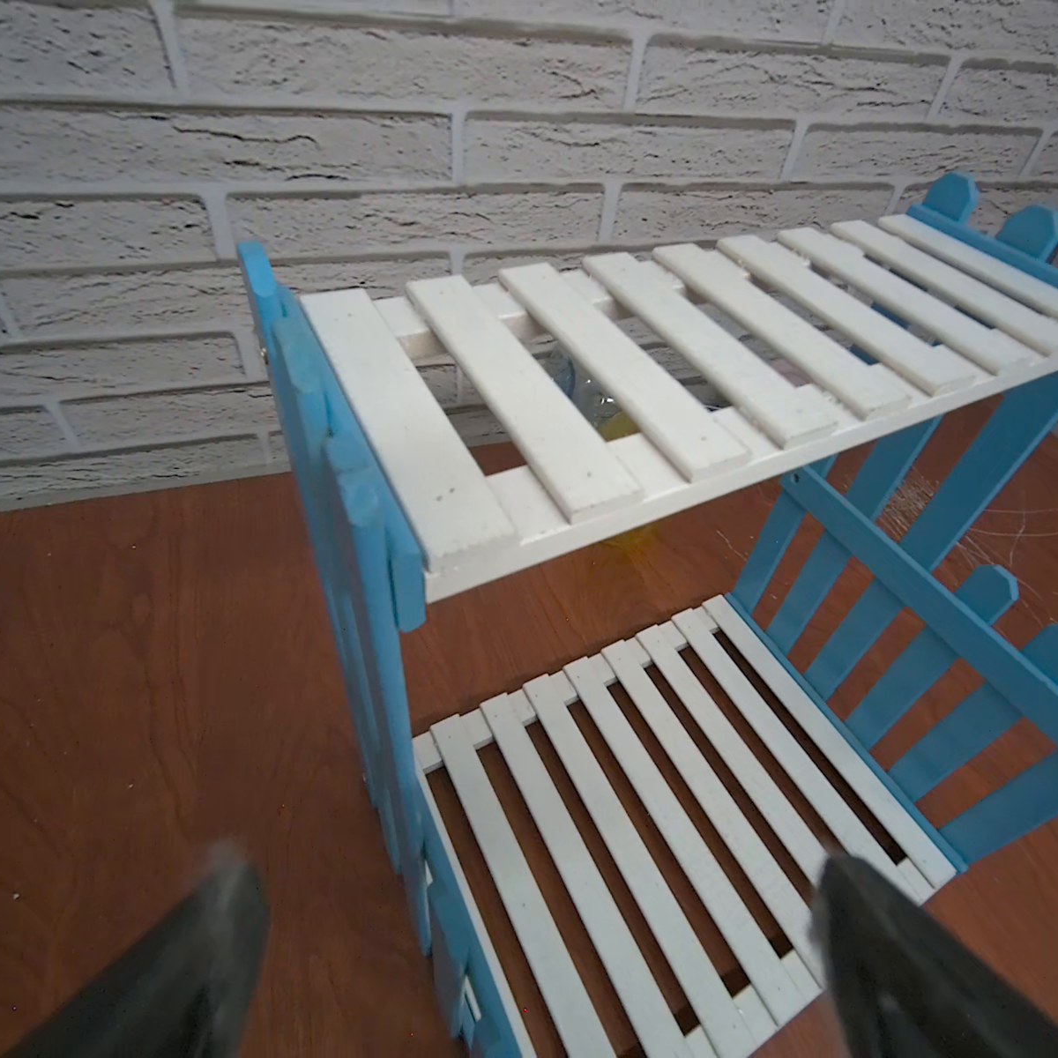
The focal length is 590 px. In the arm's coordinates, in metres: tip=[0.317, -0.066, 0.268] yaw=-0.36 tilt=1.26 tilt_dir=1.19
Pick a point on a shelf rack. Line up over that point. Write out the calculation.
Shelf rack: pixel (956, 321)
Where the gripper would land: (515, 1019)
Gap right in the image ≈ 0.138 m
Gap up in the image ≈ 0.162 m
Image right, in the arm's axes = (cos(yaw), sin(yaw)) = (cos(-0.36), sin(-0.36)) = (0.936, -0.352)
Image up, in the arm's axes = (-sin(yaw), cos(yaw)) = (0.352, 0.936)
Move = gap right × image right + gap up × image up = 0.138 × (0.936, -0.352) + 0.162 × (0.352, 0.936) = (0.186, 0.103) m
Target = tip + move = (0.317, -0.066) + (0.186, 0.103) = (0.503, 0.037) m
Length of the move = √(0.186² + 0.103²) = 0.213 m
Lined up already (within 0.02 m)? 0.213 ≥ 0.02, so no
